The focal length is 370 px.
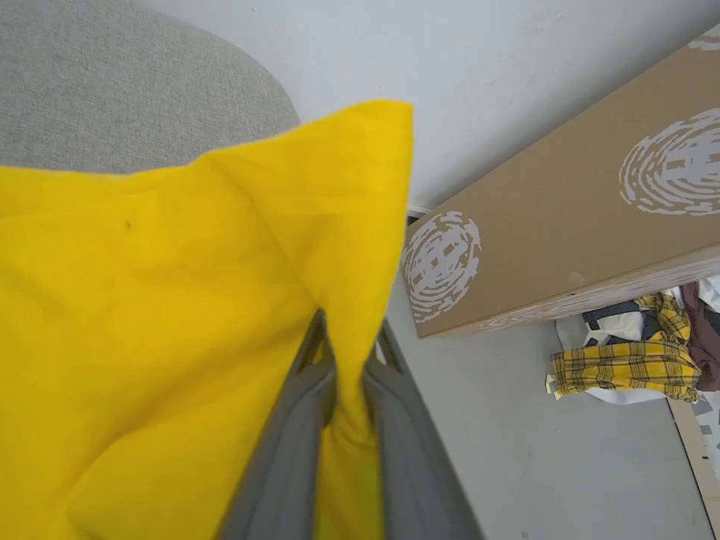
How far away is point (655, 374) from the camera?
2.708ft

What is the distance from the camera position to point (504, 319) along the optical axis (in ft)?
2.211

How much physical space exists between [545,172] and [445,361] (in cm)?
41.2

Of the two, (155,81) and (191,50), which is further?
(191,50)

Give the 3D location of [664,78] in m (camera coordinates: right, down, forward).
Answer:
(0.381, -0.240, 0.453)

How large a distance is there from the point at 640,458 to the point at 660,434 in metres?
0.193

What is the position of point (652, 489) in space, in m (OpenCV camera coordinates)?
(0.822, 0.617, 1.023)

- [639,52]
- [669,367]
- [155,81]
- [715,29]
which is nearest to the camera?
[155,81]

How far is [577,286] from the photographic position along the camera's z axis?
529 mm

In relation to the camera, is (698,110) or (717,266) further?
(717,266)

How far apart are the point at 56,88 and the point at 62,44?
36 millimetres

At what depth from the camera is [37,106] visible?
173 mm

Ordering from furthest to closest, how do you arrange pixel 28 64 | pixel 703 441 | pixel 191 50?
pixel 703 441 → pixel 191 50 → pixel 28 64

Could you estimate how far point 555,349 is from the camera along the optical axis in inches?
40.07

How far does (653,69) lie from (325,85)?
1.374ft

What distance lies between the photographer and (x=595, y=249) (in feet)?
1.675

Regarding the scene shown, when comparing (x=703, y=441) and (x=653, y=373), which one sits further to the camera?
(x=703, y=441)

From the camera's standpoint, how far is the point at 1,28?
0.584 feet

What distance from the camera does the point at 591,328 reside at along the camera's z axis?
0.965 m

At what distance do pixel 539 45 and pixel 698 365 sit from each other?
2.730ft

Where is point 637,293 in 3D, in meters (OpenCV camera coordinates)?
(0.519, 0.044, 0.694)

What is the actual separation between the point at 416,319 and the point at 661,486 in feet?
3.186

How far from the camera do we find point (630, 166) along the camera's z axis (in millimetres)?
480
